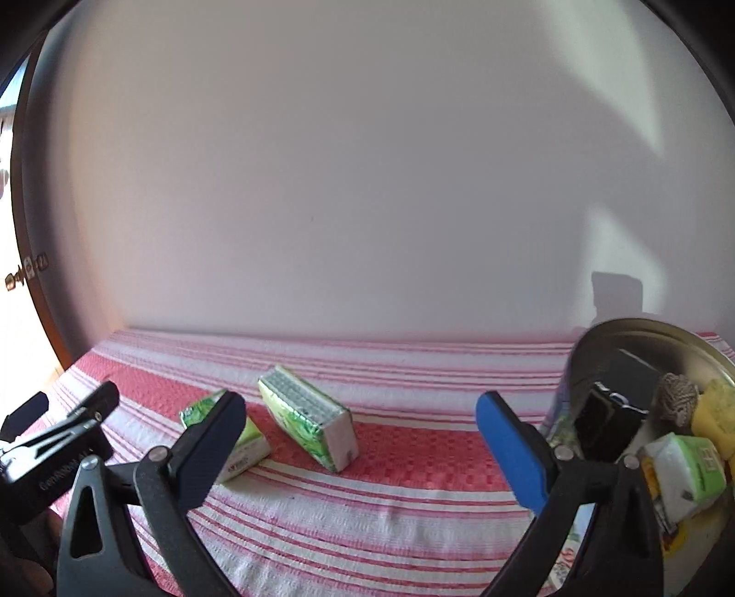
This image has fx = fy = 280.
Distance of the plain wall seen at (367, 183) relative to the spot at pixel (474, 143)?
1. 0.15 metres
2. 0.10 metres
2. 0.10 metres
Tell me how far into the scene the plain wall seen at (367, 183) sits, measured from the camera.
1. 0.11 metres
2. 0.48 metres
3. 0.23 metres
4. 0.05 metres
3. 0.23 metres
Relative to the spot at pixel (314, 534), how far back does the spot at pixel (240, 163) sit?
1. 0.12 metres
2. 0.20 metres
1. 0.12 metres
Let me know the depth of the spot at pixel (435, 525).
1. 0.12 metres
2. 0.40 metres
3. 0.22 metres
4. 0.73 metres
1. 0.12 metres
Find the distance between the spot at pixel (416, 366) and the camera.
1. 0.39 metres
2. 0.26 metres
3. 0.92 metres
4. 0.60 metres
2. 0.26 metres
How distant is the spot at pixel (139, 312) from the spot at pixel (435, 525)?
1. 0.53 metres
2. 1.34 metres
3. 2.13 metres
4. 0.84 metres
1. 0.53 metres
